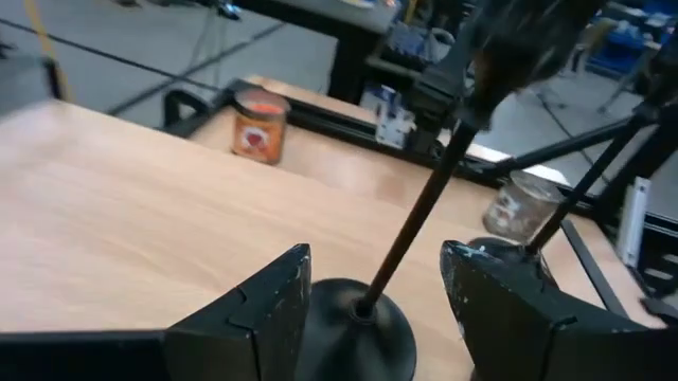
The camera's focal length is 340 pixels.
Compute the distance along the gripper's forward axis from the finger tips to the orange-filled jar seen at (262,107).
Something like 0.387 m.
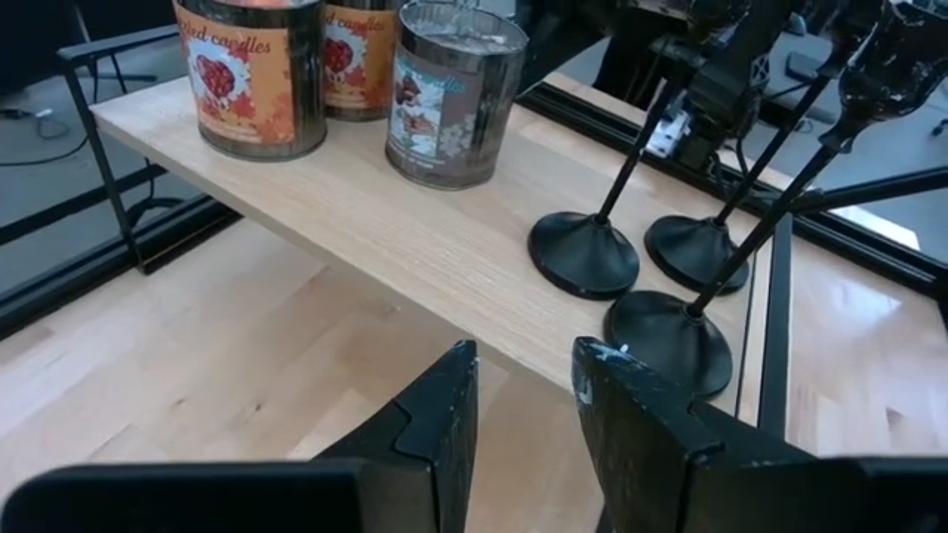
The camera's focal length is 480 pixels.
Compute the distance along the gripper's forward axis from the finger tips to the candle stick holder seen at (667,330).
Something like 0.117 m.
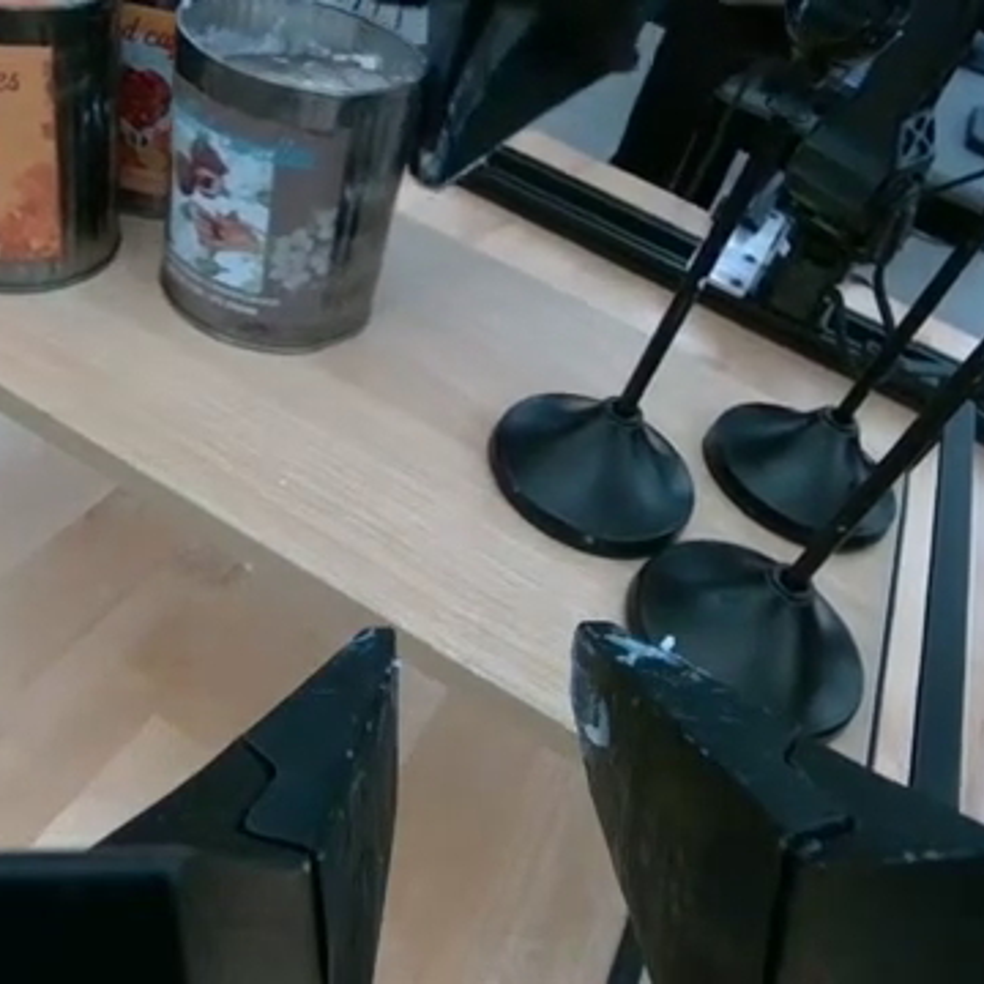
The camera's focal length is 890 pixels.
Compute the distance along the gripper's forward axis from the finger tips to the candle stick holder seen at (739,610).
Something like 0.118 m.
